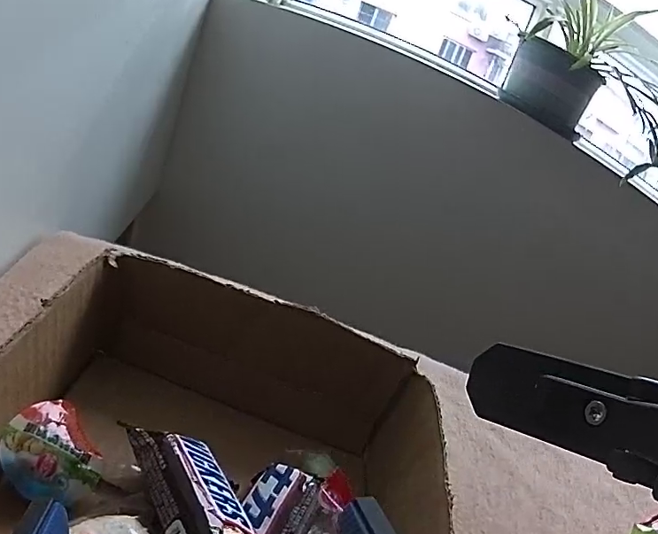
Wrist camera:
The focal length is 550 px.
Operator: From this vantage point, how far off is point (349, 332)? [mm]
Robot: 253 mm, roughly.
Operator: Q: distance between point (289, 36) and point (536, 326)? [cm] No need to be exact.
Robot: About 58 cm, straight-line.
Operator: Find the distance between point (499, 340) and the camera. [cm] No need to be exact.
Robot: It's about 87 cm away.
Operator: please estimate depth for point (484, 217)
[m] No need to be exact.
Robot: Looks like 0.79 m.
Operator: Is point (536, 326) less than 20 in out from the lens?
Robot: No.
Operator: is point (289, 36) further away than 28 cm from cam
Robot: Yes.
